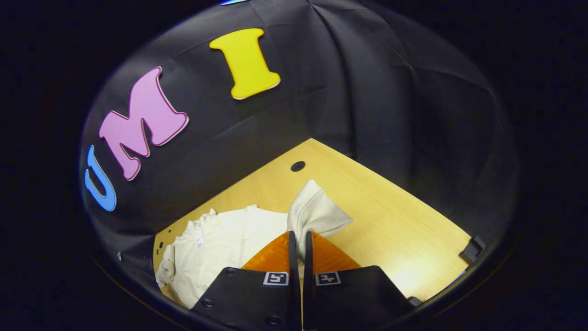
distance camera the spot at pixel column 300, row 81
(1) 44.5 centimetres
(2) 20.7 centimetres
(1) 44.5 centimetres
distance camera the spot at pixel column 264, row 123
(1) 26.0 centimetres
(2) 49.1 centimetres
(2) 49.1 centimetres
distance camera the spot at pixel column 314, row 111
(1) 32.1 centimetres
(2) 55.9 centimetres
(2) 55.9 centimetres
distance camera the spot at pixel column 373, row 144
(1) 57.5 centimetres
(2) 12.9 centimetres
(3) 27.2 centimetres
(1) 57.5 centimetres
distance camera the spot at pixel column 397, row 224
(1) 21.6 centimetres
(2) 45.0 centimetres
(1) 21.6 centimetres
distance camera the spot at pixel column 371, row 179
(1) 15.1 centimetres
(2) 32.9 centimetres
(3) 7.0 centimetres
(2) 32.9 centimetres
